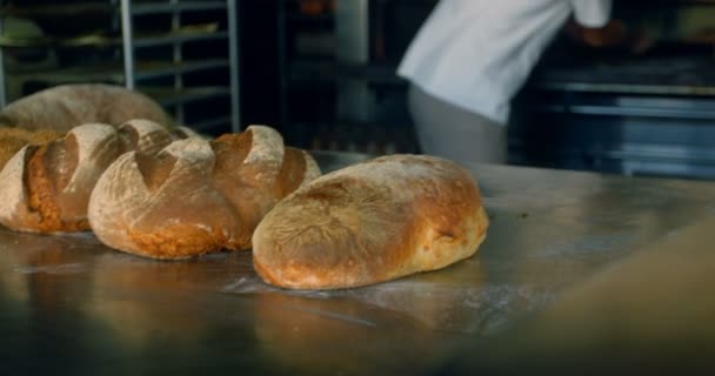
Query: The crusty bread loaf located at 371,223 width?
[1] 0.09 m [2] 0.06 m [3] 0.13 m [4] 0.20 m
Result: [3]
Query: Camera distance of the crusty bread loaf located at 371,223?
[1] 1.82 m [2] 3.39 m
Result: [1]
